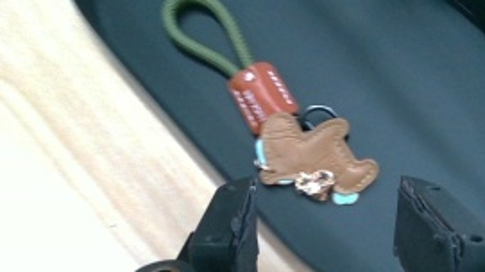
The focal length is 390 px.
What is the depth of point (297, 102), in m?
0.202
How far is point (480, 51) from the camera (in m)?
0.199
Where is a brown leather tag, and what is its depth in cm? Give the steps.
Position in the image: (262, 95)
Edge pixels: (240, 107), (283, 82)
Size in the image = sqrt((283 - 240)**2 + (107 - 82)**2) = 50 px
True size ~ 2.5 cm
Depth = focal length * true size / size in the image = 390 * 2.5 / 50 = 19.5 cm
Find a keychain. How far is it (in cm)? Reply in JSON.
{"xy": [306, 160], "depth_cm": 18.5}
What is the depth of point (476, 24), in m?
0.201
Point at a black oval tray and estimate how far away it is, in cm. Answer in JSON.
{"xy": [428, 52], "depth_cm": 20.1}
